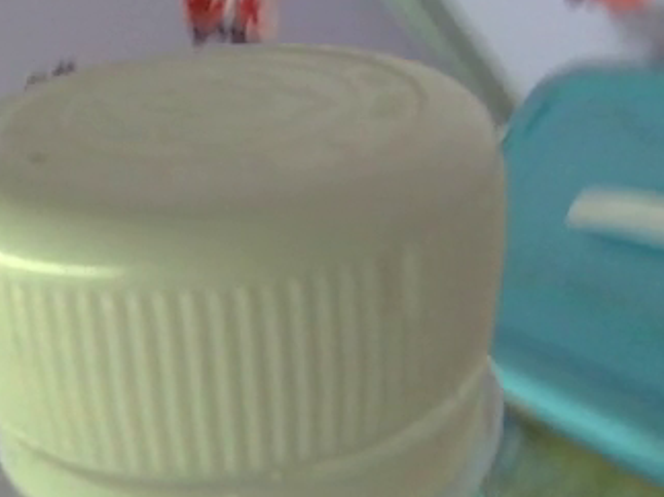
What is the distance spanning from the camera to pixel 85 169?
6.4cm

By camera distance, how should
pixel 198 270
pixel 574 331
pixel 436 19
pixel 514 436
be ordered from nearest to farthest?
pixel 198 270, pixel 574 331, pixel 514 436, pixel 436 19

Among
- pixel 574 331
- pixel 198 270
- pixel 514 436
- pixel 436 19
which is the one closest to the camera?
pixel 198 270

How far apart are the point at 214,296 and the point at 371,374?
14mm

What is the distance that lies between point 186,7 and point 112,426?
669 mm

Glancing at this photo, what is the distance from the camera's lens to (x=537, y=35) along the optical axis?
71.9 centimetres

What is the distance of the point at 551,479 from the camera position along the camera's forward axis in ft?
1.909

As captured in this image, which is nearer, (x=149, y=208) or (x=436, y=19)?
(x=149, y=208)

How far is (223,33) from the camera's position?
70.5cm

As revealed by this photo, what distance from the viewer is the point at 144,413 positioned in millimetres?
60

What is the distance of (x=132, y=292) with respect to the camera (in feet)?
0.183

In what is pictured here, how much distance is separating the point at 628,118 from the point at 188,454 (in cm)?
52.4

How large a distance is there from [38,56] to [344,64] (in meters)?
0.617

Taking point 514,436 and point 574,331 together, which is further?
point 514,436

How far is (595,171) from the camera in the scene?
0.523 meters

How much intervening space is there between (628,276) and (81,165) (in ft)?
1.410

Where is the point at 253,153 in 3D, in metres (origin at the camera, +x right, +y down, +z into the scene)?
(-0.006, -0.008, 0.065)

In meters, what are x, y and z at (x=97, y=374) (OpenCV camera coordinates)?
(-0.018, 0.010, 0.059)

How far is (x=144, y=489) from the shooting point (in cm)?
6.3

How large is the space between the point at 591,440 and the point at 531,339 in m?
0.066

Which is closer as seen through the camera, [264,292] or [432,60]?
[264,292]

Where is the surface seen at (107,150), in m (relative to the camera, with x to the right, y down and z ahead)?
(-0.019, -0.008, 0.066)

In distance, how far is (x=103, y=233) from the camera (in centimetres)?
5.7
